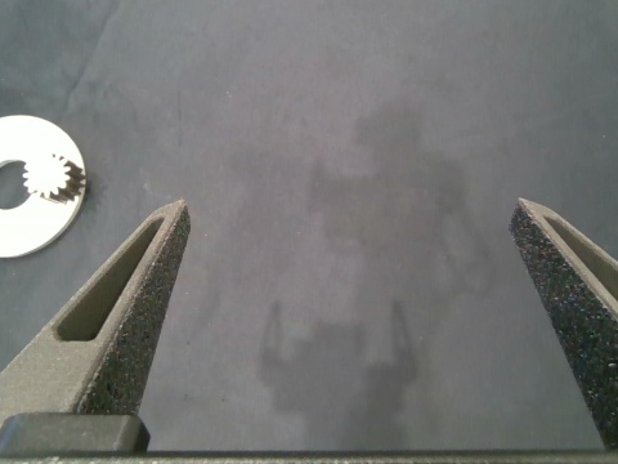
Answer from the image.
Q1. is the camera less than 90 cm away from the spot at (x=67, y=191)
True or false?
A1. True.

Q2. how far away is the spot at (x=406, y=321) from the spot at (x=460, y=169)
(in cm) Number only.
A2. 15.0

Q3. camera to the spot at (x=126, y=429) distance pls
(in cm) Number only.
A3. 6.4

